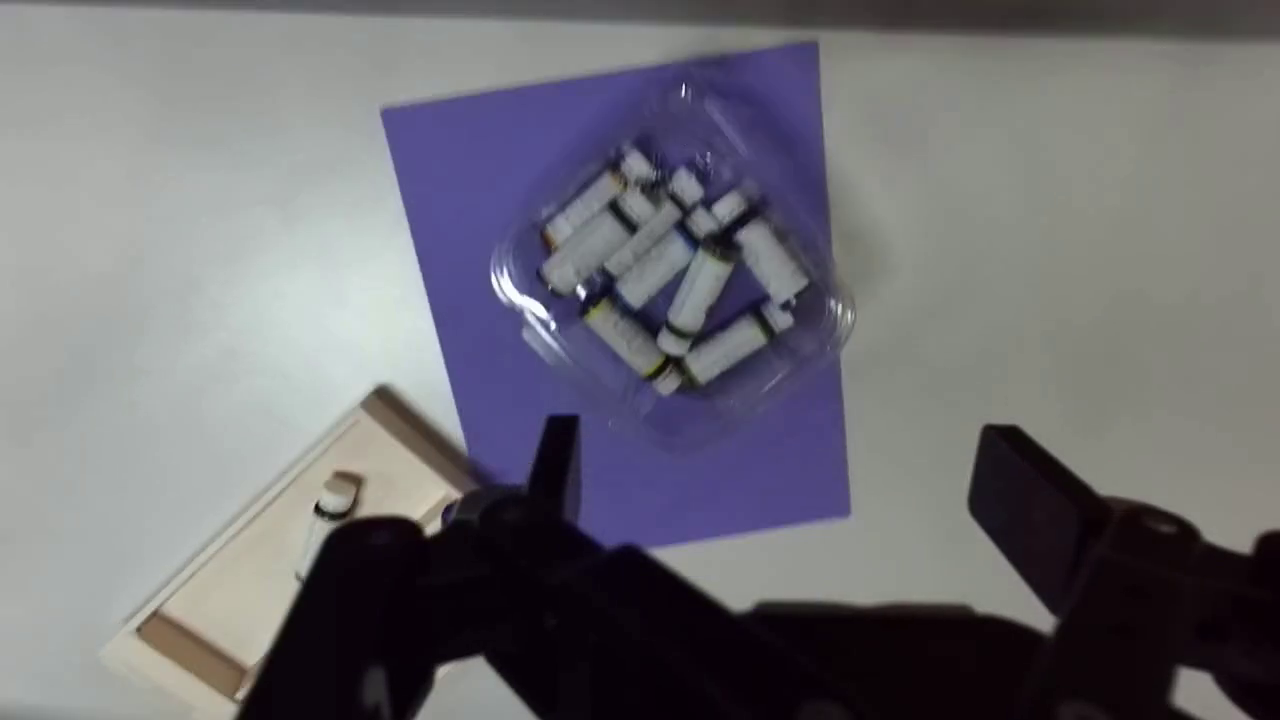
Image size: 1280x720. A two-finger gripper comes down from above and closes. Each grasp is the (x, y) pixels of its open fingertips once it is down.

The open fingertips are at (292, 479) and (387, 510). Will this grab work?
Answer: No

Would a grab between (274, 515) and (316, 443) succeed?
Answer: No

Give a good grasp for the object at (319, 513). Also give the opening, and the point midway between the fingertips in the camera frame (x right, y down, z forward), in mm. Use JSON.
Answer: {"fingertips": [[308, 490], [367, 512]], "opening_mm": 42, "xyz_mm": [-213, 96, 510]}

